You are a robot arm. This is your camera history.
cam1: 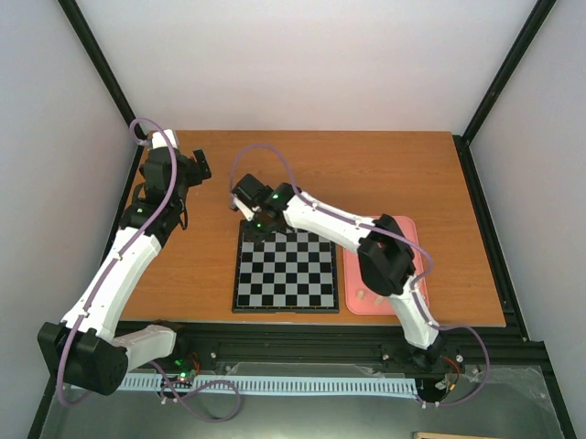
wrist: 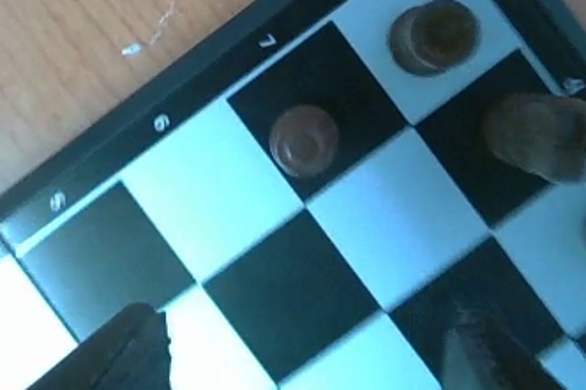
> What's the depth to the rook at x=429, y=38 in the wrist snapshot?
0.132m
